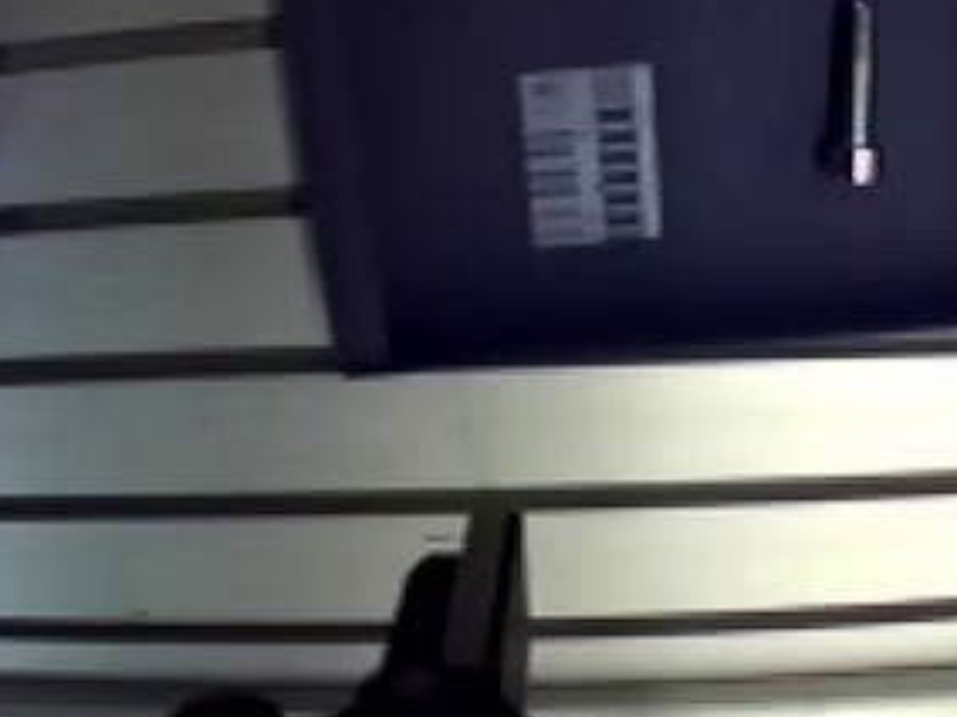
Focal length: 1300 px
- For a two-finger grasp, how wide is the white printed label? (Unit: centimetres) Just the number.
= 3.6
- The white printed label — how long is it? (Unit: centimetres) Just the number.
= 5.1
